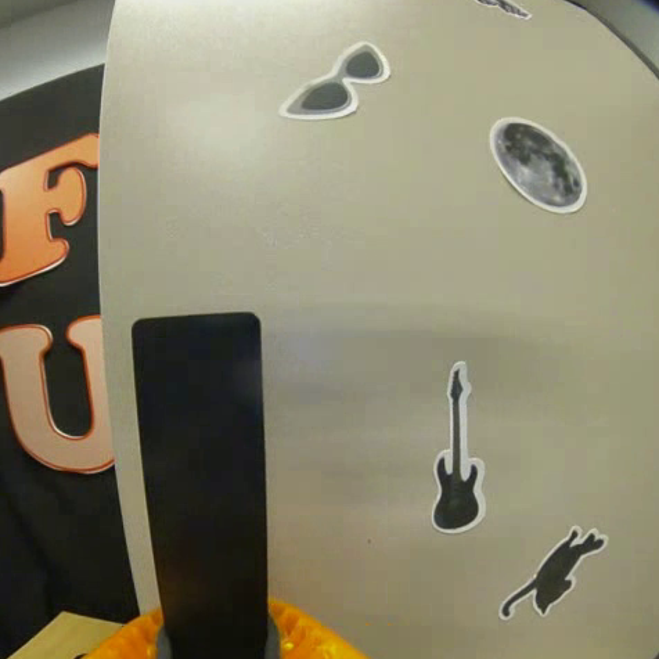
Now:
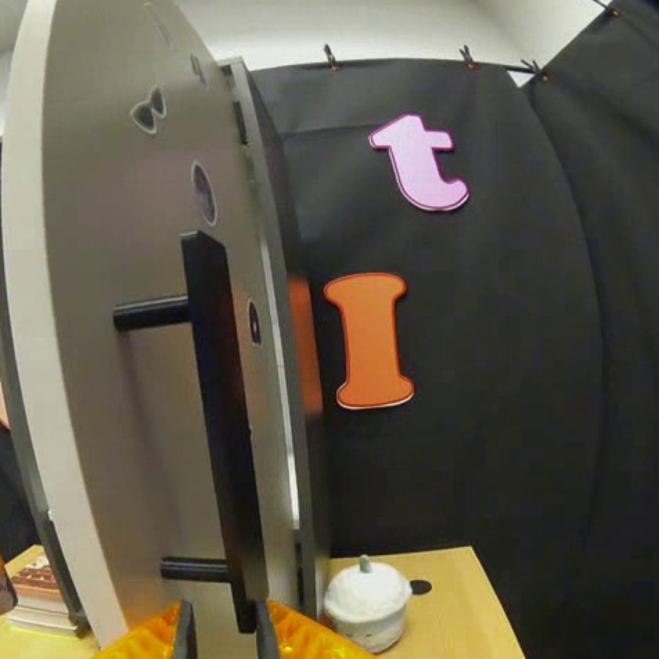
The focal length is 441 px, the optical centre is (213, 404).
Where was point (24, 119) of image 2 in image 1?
moved
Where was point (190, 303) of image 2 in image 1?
moved
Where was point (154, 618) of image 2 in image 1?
moved
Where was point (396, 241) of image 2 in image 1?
hidden
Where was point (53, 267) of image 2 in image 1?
moved
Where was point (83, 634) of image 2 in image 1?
out of view
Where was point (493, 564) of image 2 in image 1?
hidden
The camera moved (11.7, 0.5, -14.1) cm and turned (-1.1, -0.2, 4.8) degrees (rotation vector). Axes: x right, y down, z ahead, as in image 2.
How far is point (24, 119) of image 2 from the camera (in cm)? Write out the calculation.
In image 1: it moved, so can't triangulate
Depth by eye ≈ 9.3 cm
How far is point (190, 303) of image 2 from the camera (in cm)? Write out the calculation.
In image 1: it moved, so can't triangulate
Depth by eye ≈ 11.4 cm
